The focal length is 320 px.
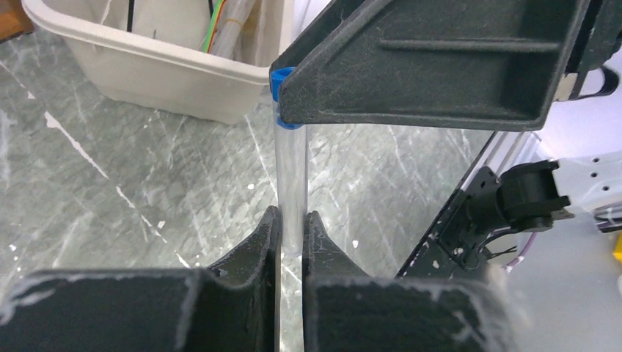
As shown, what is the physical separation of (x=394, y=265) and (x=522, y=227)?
7.14 inches

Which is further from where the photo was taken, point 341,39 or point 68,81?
point 68,81

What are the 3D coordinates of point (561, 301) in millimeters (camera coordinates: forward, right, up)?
(538, 432, -212)

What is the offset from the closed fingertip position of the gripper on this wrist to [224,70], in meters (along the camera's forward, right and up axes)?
(0.129, -0.069, 0.113)

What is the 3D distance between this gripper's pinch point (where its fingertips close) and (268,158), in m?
0.28

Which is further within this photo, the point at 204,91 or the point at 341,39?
the point at 204,91

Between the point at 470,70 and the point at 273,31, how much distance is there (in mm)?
306

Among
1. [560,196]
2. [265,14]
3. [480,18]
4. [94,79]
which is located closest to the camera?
[480,18]

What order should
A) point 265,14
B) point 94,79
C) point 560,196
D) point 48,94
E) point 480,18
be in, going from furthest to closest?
point 265,14 > point 560,196 > point 48,94 > point 94,79 > point 480,18

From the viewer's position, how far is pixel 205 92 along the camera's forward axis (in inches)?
13.12

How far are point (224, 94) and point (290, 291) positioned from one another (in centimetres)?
32.1

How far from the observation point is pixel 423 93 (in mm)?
97

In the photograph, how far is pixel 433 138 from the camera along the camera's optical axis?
1.822ft

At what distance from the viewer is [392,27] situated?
0.297 ft

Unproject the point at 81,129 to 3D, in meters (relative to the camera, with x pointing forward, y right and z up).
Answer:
(0.352, -0.257, 0.055)

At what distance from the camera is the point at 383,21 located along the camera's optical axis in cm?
9.0

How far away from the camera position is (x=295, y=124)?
10.4cm

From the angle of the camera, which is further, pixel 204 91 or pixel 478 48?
pixel 204 91

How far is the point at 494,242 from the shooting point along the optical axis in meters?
0.51

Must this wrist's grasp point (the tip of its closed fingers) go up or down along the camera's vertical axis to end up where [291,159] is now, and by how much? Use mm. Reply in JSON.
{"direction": "up", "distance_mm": 24}

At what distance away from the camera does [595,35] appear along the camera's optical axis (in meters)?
0.09

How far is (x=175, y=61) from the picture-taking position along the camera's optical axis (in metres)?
0.27

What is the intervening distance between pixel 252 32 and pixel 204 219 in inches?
10.19

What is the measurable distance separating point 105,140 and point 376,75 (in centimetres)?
36.5

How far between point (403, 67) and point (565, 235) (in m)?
0.70

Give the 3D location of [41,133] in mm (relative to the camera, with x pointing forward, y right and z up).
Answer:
(336, -289, 47)

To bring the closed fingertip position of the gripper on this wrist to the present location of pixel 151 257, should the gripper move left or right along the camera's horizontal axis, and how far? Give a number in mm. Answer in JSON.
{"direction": "left", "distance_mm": 164}
